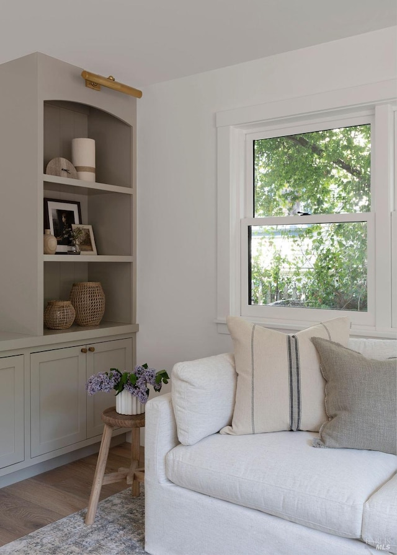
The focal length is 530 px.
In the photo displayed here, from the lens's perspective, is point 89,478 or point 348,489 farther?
point 89,478

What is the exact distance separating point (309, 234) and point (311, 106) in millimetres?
705

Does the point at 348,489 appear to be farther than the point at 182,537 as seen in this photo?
No

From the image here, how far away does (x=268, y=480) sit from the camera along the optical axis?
1.90 metres

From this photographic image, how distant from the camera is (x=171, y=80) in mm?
3447

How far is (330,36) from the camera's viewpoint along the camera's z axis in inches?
109

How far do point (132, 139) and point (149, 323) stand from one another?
4.18ft

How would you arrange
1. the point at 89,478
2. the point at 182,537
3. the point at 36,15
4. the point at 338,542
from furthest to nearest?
the point at 89,478
the point at 36,15
the point at 182,537
the point at 338,542

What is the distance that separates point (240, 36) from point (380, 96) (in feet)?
2.60

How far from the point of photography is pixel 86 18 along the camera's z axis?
259 cm

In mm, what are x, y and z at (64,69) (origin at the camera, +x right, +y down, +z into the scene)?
(-805, -1256, 3164)

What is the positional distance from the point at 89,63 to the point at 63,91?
235 millimetres

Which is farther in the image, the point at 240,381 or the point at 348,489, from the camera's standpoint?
the point at 240,381

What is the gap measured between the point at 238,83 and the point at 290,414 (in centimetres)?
198

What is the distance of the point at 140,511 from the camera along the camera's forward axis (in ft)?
8.64

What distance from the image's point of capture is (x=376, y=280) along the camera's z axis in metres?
2.73

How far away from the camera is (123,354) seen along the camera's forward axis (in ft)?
11.8

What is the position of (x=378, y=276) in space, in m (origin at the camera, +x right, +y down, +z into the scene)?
(0.93, 0.00, 2.71)

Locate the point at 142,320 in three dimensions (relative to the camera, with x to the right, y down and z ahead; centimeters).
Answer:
(-39, 30, 366)

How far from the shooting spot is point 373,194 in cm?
279

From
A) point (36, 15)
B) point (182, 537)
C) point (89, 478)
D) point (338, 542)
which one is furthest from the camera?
point (89, 478)

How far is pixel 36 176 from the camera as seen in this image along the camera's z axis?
3029 mm

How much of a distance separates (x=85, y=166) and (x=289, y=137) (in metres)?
1.34
